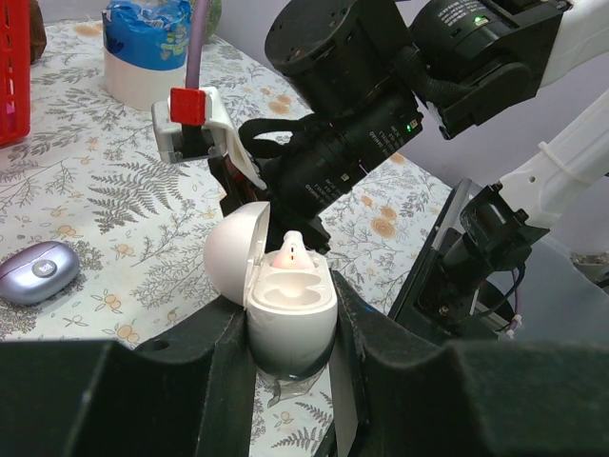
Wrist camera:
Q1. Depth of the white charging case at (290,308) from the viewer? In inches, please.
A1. 3.6

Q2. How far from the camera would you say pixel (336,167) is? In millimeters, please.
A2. 256

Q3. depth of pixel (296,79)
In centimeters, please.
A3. 20.6

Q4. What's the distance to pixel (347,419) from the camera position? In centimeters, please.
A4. 6.8

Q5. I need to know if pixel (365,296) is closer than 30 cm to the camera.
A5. nope

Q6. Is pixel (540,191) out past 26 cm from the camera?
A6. yep

